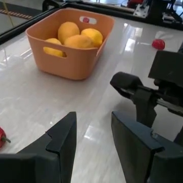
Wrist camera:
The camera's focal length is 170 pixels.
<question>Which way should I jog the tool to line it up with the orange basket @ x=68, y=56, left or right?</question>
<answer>left</answer>
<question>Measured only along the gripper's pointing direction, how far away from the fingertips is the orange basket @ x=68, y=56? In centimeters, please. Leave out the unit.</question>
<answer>20.8</answer>
